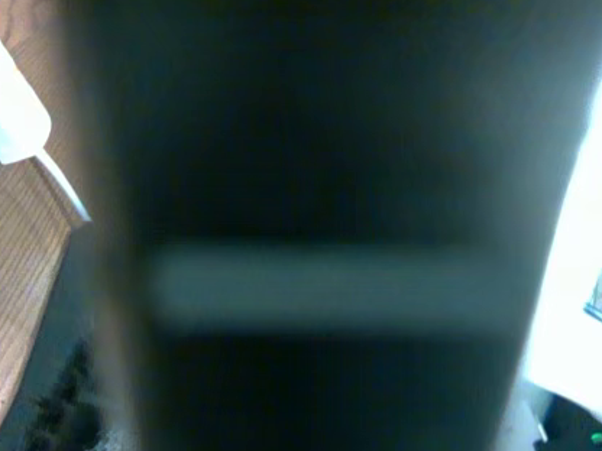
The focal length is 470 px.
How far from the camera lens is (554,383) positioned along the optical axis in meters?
0.301

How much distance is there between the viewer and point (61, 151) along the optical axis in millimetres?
436

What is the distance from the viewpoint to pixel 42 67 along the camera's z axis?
43.6cm

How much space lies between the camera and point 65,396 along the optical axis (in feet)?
0.289

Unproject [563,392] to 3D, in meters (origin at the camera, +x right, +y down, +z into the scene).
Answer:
(0.170, 0.108, 0.308)

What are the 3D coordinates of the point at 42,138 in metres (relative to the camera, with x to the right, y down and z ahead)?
(-0.211, -0.071, 0.374)

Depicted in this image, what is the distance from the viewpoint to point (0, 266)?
0.333m

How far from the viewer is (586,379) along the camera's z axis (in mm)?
295

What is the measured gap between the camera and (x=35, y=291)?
361mm

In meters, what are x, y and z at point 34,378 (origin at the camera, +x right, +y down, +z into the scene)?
(-0.051, 0.029, 0.087)

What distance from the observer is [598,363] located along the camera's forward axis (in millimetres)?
288

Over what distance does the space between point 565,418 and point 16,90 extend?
0.490m

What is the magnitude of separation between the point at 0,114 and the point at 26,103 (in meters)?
0.032

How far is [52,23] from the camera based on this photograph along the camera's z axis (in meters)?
0.469
